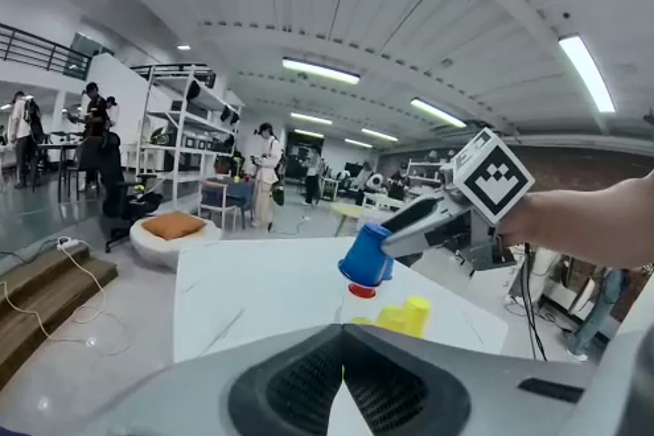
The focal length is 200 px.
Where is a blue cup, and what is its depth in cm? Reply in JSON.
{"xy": [366, 256], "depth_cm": 27.5}
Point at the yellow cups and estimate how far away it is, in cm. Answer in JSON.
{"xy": [399, 316], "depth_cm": 30.2}
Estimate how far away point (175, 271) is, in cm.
144.6
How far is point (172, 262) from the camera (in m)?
1.359
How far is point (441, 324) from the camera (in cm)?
41.7
